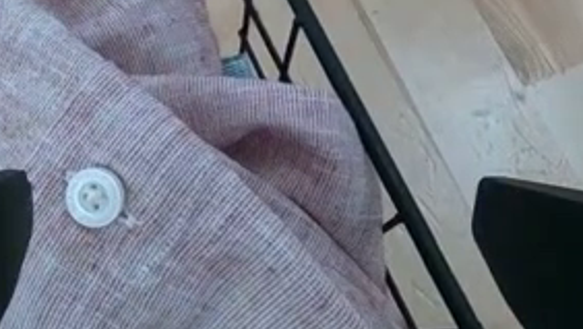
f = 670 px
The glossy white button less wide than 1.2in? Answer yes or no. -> yes
